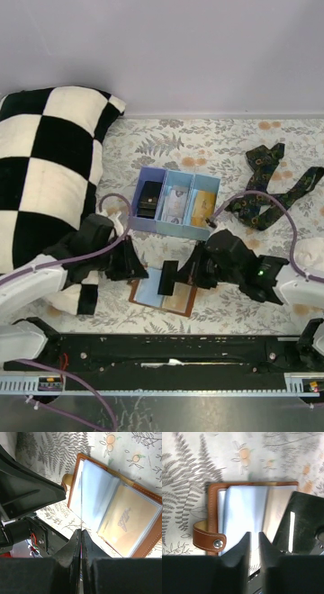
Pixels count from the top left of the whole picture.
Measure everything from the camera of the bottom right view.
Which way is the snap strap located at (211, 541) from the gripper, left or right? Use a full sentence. Relative to the end effector, the snap strap located at (211, 541) falls on the left.
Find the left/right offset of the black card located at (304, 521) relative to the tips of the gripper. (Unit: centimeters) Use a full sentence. The side offset from the fingertips to the black card located at (304, 521) works out to 5.4cm to the right.
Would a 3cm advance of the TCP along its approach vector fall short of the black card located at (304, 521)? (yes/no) no
